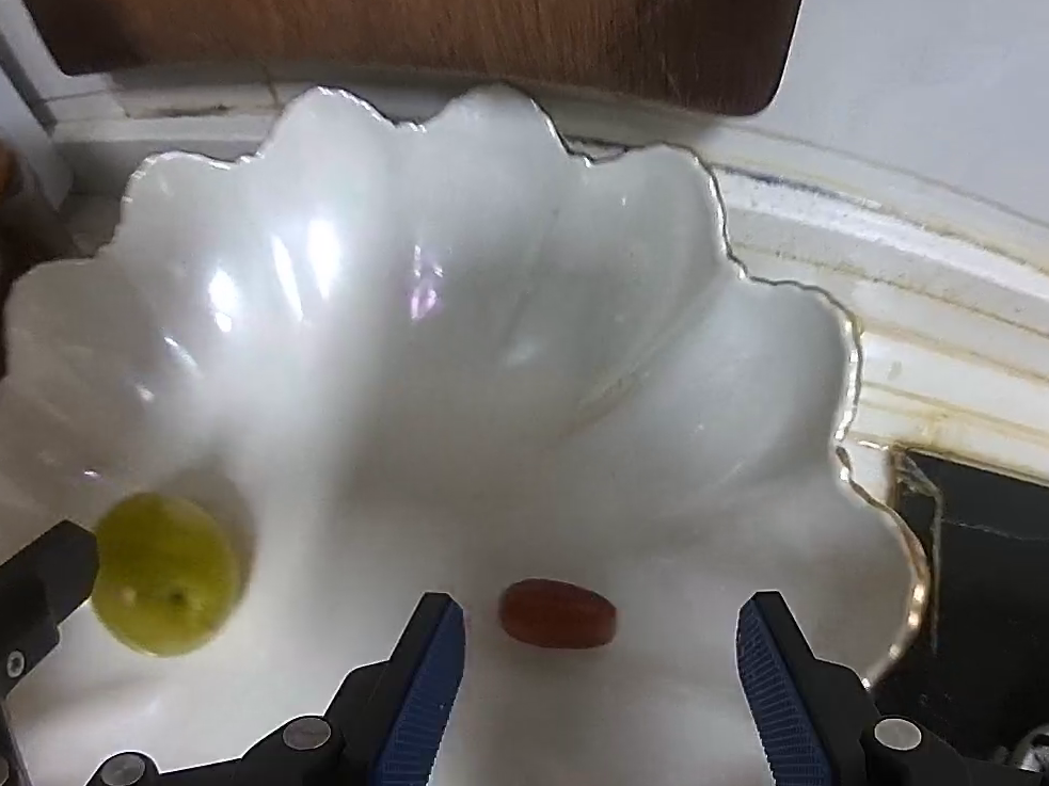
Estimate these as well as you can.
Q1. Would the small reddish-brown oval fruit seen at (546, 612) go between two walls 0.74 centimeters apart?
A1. no

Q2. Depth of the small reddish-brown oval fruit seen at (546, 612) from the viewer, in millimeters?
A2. 168 millimeters

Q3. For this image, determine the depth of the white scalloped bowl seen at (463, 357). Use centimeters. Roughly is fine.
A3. 21 centimeters

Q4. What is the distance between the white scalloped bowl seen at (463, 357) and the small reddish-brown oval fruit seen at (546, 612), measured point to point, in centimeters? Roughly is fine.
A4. 9 centimeters

